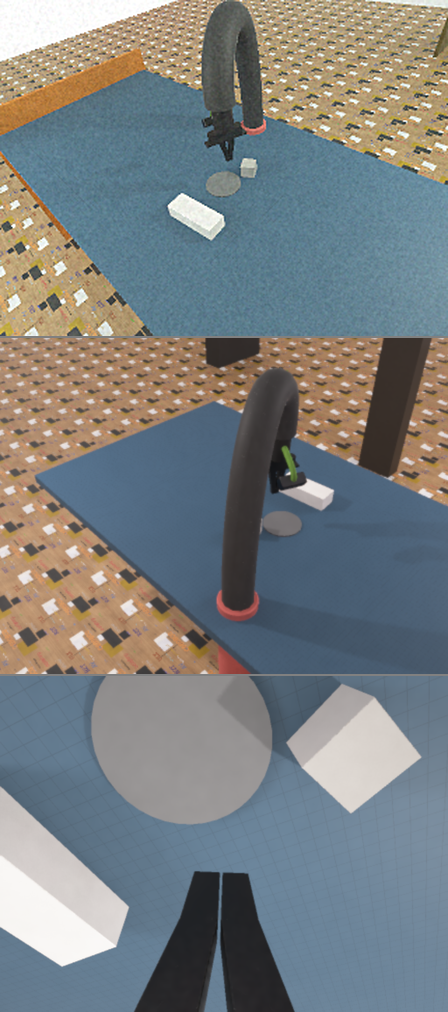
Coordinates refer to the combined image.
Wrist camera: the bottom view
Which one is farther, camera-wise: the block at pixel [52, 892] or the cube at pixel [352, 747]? the block
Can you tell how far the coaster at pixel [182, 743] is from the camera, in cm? about 16.4 centimetres
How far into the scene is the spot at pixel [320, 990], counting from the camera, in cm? about 33.9 centimetres
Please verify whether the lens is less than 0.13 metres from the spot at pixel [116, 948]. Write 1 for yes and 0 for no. 0
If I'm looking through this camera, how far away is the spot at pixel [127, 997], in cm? about 34.2 centimetres
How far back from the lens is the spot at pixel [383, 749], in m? about 0.132 metres
